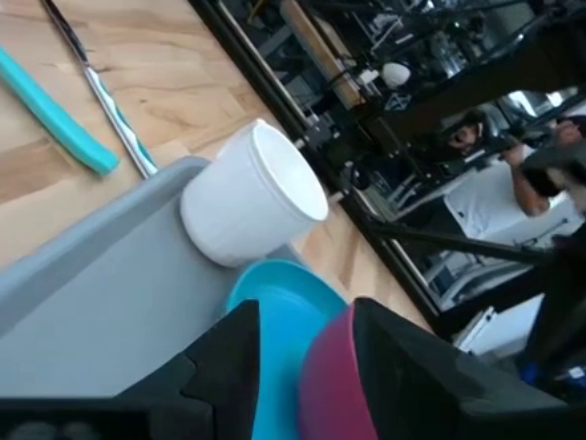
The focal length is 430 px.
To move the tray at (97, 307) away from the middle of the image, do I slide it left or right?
Left

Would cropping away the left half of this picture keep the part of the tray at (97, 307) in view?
No

